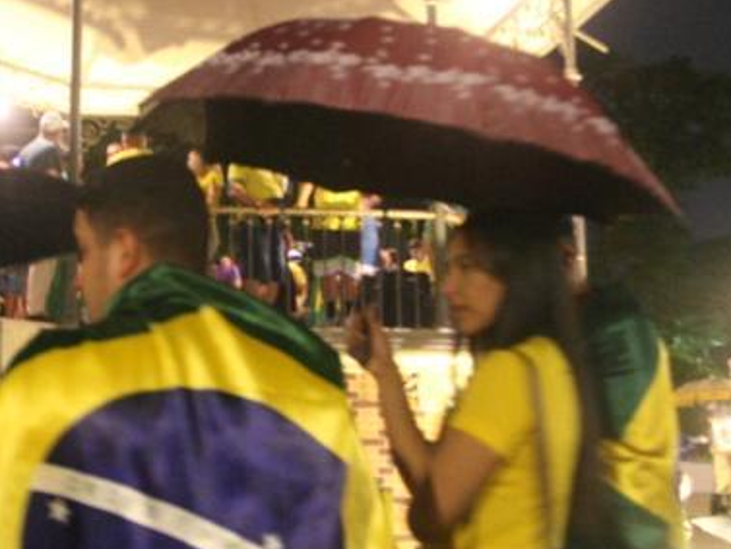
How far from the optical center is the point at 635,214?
3.00 m

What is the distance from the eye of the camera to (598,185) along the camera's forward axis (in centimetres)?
293

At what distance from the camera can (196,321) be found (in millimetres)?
1729

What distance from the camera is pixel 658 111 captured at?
30118 mm

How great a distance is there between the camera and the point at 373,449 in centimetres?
960

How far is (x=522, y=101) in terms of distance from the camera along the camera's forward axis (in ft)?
8.55

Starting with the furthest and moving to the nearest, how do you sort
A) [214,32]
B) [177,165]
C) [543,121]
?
[214,32], [543,121], [177,165]

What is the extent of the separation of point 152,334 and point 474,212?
1.26 meters

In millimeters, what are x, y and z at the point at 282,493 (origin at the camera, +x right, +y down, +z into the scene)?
(-116, 301, 1679)

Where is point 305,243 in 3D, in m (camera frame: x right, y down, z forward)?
(-0.57, -0.29, 11.41)

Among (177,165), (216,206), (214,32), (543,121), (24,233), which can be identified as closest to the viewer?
(177,165)

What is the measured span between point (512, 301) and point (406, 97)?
0.49 metres

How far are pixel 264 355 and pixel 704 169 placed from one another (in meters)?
29.8

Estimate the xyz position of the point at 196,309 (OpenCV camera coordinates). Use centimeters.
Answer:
(-24, 5, 175)

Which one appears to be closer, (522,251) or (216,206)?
(522,251)

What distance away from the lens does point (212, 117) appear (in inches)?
137

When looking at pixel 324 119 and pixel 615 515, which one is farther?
pixel 324 119

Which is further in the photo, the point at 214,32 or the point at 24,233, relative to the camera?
the point at 214,32

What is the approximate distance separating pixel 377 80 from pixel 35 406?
1269 mm

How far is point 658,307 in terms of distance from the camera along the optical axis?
98.2 feet

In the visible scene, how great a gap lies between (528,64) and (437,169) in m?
0.54

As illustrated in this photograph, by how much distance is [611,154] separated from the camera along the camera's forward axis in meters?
2.59

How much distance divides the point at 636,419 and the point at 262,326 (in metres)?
1.15
